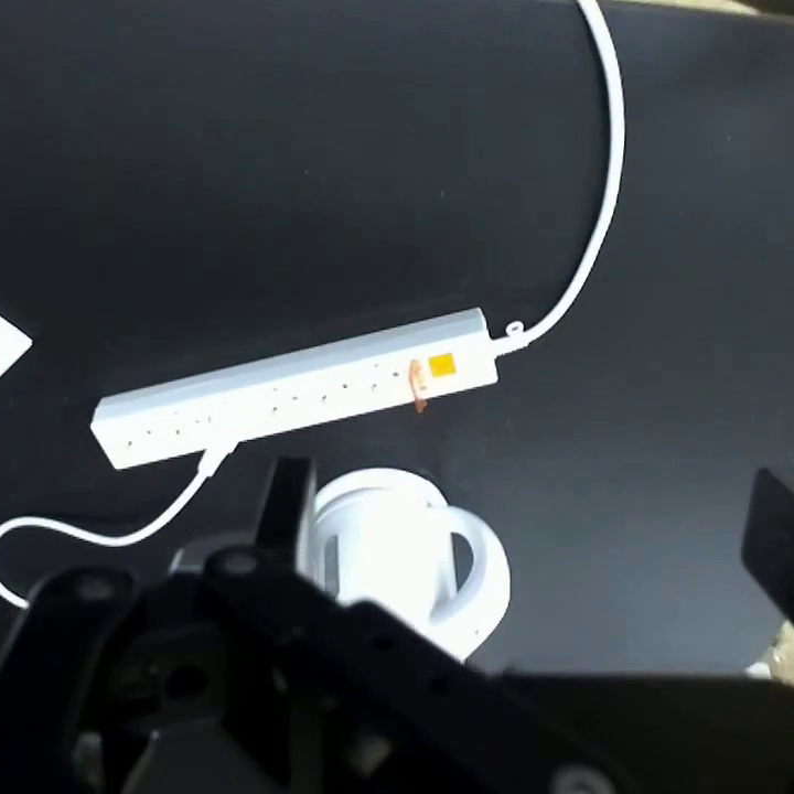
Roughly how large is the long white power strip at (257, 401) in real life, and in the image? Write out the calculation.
Physical size ≈ 32.5 cm
Endpoints: (98, 440), (493, 345)
Size in pixels = √((493 - 98)² + (440 - 345)²) = 406 px
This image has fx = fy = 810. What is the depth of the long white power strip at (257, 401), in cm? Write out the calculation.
Distance = focal length · physical size / size in pixels = 810 · 32.5 / 406 = 64.8 cm
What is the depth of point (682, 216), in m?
0.603
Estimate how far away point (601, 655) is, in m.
0.914
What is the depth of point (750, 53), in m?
0.538
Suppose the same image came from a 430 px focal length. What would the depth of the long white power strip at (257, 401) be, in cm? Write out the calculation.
Distance = focal length · physical size / size in pixels = 430 · 32.5 / 406 = 34.4 cm
